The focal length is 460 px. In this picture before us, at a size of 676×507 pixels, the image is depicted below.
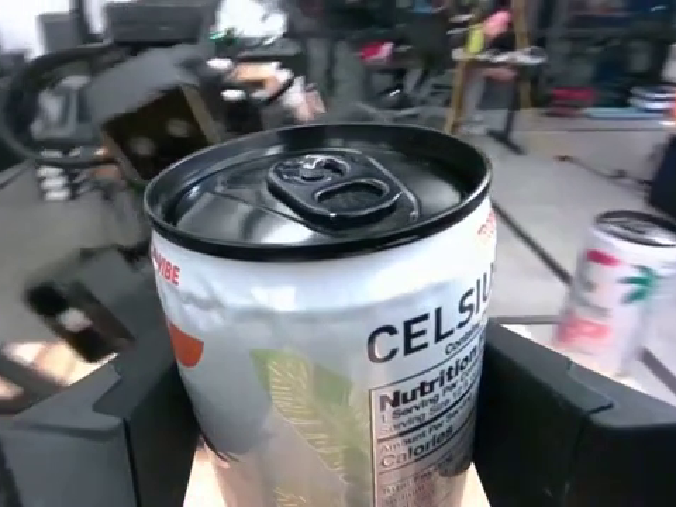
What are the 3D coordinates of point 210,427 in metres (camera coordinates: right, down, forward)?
(-0.022, 0.030, 0.076)

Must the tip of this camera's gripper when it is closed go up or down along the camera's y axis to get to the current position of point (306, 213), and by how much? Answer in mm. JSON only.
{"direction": "up", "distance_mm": 23}

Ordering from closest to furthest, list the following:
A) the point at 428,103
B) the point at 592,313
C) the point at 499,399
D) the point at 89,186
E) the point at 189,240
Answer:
the point at 189,240, the point at 499,399, the point at 592,313, the point at 89,186, the point at 428,103

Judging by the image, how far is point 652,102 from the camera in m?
4.645

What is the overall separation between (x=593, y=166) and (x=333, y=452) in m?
4.318

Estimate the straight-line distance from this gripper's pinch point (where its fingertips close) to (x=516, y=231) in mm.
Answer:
2970

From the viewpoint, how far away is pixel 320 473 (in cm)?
7.3

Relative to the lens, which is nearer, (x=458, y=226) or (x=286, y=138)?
(x=458, y=226)

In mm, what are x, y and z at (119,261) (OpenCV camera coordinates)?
(-98, 3, 196)

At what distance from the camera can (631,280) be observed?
32.8 centimetres

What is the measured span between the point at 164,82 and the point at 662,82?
5617mm

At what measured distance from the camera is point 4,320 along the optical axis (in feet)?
6.316

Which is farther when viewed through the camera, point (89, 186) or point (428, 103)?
point (428, 103)

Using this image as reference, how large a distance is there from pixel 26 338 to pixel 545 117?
496.3 centimetres

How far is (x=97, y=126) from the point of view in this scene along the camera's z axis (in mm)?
181

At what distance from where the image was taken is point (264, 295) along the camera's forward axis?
0.196 ft

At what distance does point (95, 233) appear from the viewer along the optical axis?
2.654m

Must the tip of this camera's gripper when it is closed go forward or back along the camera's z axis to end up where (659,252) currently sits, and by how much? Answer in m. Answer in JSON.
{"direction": "forward", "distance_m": 0.208}

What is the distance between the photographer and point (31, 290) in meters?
0.191

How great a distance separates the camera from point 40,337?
184.0 centimetres

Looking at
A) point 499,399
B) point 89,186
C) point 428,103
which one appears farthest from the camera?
point 428,103

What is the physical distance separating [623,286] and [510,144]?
435.9 centimetres

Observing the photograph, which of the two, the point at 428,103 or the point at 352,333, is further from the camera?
the point at 428,103

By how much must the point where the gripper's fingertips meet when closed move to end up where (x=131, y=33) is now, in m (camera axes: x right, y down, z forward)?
(-0.107, -0.133, 0.118)

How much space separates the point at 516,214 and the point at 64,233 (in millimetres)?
2845

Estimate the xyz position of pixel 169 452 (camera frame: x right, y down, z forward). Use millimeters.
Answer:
(-29, 34, 75)

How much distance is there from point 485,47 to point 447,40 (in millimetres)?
339
